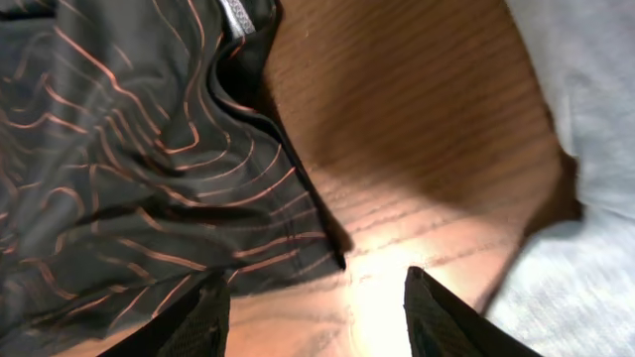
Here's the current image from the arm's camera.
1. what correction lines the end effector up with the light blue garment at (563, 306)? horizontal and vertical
right 0.088m, then down 0.018m
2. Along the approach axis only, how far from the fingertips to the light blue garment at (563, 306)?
0.012m
